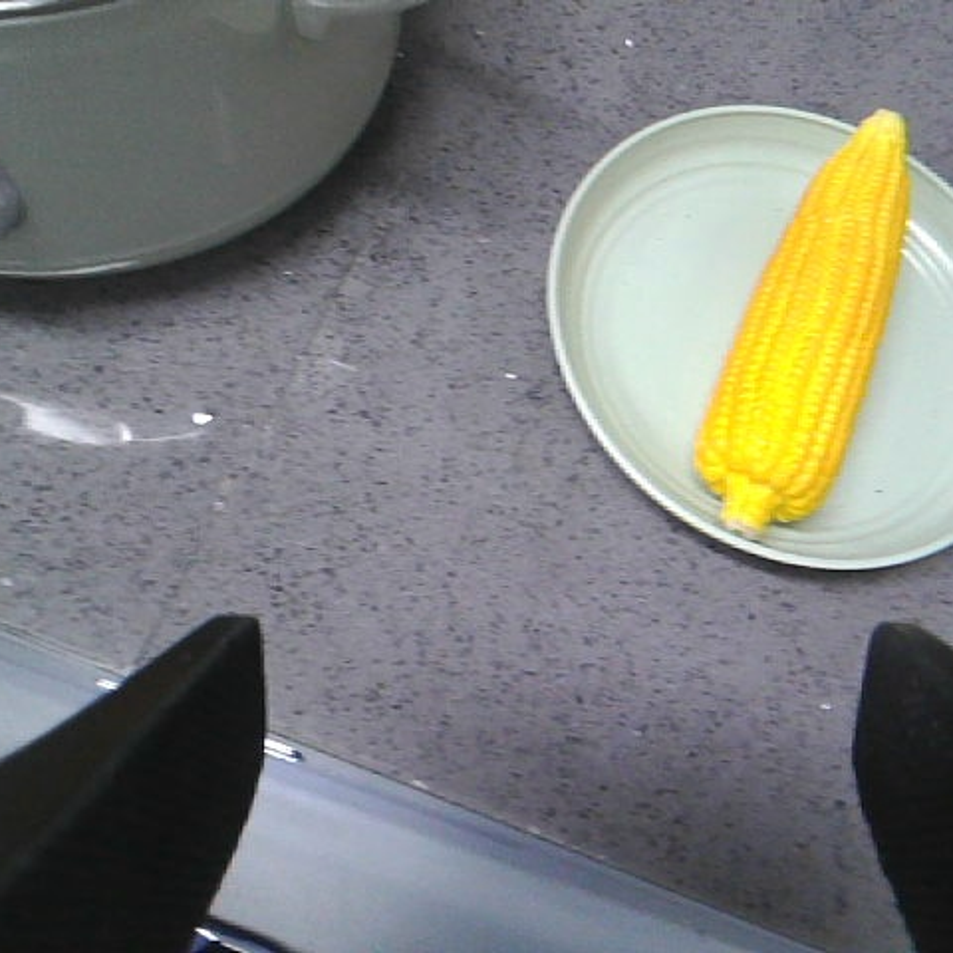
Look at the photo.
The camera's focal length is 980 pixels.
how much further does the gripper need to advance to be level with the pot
18.7 centimeters
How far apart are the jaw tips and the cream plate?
30.5 centimeters
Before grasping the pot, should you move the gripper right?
no
